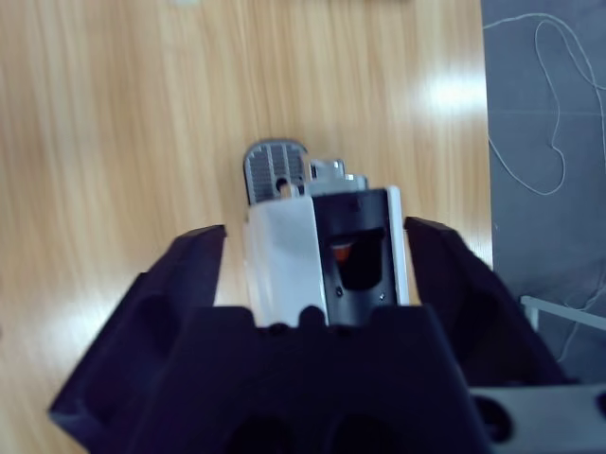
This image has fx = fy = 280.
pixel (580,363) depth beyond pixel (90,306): 1527 millimeters.
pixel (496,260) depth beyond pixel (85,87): 1219 millimeters.
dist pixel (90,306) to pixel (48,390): 106 millimeters.
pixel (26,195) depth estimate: 286 millimeters.
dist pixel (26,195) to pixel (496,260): 1790 millimeters.
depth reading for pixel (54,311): 303 millimeters.
